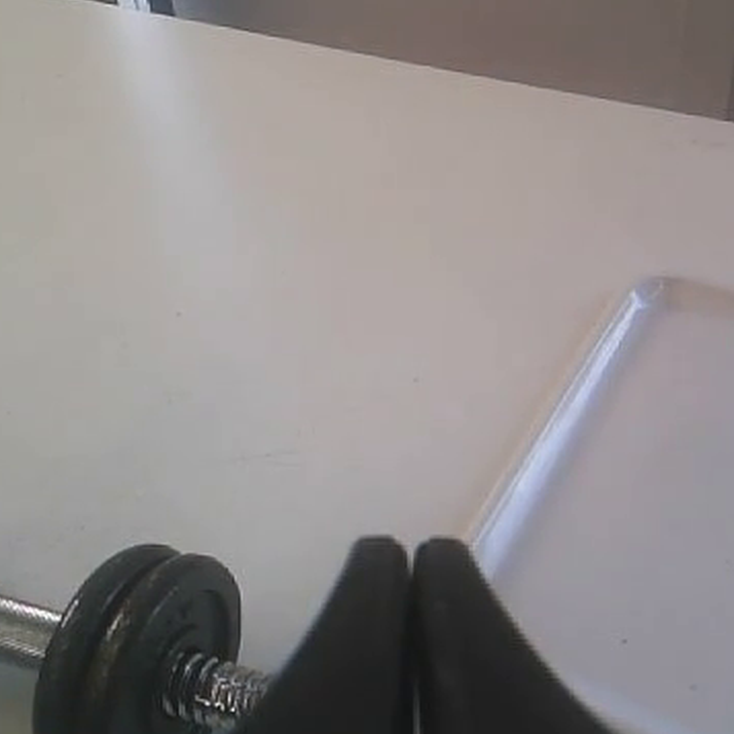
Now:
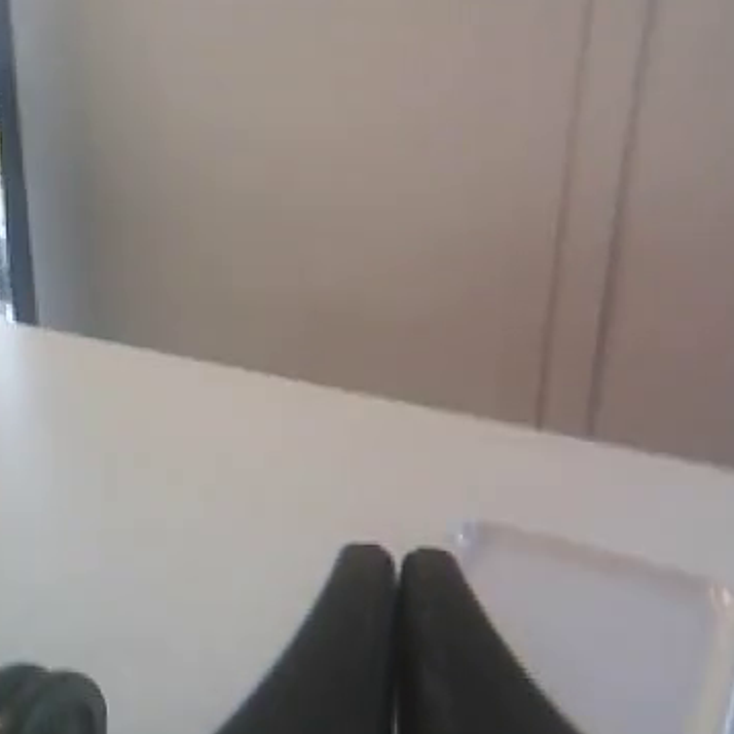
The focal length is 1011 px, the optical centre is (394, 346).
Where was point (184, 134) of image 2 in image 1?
out of view
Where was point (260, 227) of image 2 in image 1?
out of view
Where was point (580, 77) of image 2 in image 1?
out of view
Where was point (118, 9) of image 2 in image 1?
out of view
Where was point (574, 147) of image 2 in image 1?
out of view
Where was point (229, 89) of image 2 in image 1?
out of view
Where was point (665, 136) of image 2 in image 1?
out of view
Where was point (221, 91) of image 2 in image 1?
out of view
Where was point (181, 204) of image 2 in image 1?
out of view
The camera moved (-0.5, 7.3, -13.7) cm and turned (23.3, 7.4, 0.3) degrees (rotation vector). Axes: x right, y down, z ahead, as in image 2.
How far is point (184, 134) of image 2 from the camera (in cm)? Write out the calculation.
Same point in image 1: out of view, so can't triangulate
Depth ≈ 123.5 cm
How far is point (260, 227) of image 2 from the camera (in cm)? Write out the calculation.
Same point in image 1: out of view, so can't triangulate
Depth ≈ 123.4 cm
